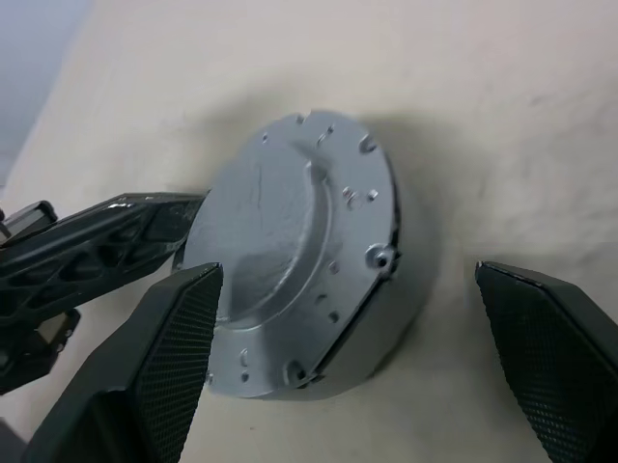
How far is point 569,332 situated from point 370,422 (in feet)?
0.23

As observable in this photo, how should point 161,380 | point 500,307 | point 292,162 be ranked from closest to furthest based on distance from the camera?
point 161,380 → point 500,307 → point 292,162

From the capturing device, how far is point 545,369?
7.2cm

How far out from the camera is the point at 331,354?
0.300ft

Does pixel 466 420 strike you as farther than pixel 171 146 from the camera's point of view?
No

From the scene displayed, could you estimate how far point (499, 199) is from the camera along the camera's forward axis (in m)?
0.11

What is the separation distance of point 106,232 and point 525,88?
0.482ft

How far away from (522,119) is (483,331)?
67 mm

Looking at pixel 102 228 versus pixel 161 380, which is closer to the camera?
pixel 161 380

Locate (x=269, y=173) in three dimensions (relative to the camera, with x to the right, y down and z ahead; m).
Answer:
(-0.010, -0.018, 0.120)

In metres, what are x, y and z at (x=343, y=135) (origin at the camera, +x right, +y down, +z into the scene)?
(0.012, -0.028, 0.111)

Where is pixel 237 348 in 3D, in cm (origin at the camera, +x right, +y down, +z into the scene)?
(-1.9, 3.4, 11.0)

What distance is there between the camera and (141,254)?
0.466 feet

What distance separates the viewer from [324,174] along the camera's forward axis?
0.364 ft

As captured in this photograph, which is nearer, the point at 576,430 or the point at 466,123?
the point at 576,430

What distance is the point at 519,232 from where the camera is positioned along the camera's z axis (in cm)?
10.8

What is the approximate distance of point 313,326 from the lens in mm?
95

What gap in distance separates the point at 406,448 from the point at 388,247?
0.06 metres

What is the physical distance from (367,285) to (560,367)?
0.04 m

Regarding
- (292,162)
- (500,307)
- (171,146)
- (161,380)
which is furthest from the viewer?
(171,146)

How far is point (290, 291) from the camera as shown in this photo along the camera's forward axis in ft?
0.34

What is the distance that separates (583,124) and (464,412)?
88 millimetres

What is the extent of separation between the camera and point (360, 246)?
0.09 m
